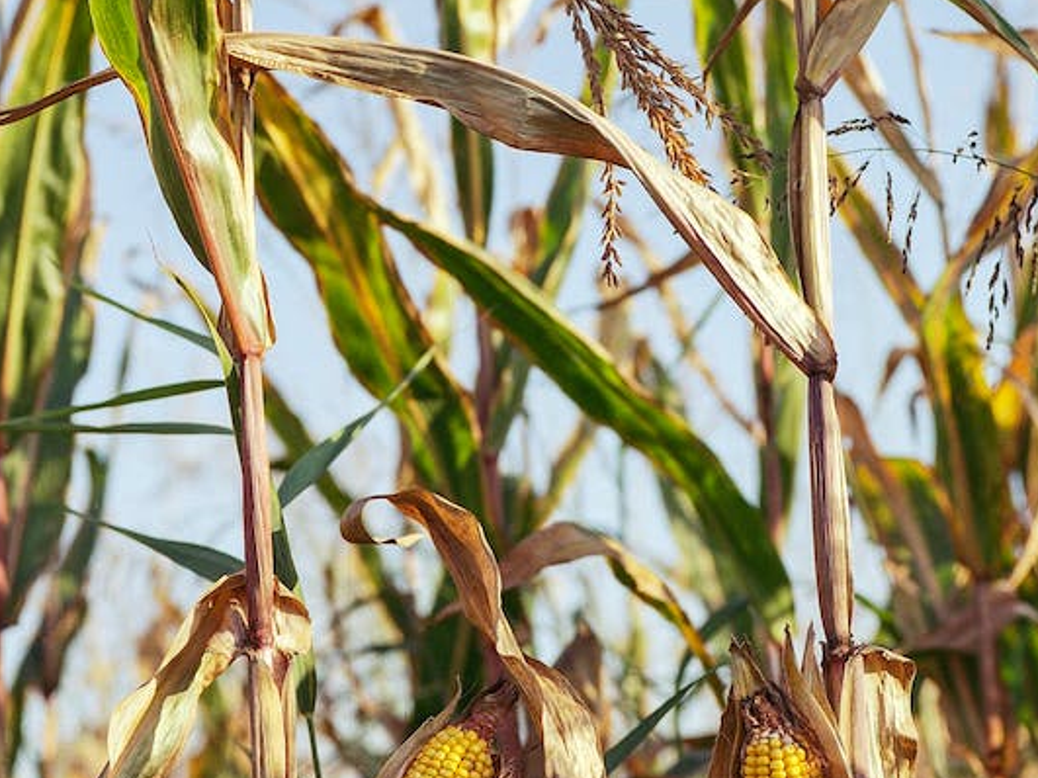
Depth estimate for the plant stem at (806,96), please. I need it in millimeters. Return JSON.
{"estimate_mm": 1166}
